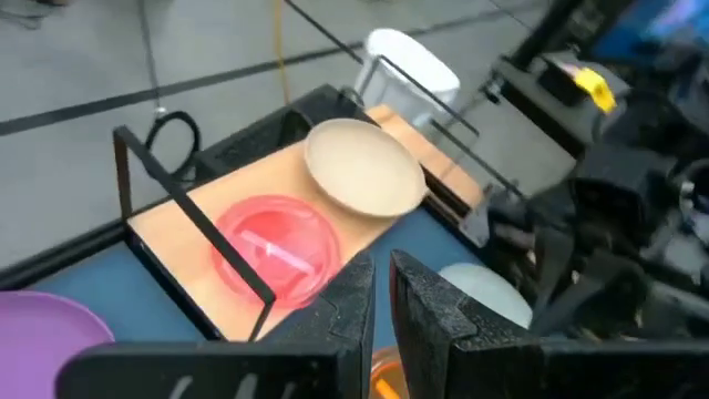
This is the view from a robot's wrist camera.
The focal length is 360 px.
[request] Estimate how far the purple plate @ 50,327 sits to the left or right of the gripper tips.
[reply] left: 30 cm
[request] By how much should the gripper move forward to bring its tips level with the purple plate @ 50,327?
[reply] 18 cm
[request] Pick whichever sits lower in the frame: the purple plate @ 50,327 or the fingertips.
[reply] the purple plate @ 50,327
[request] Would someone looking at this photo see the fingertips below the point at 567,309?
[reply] no
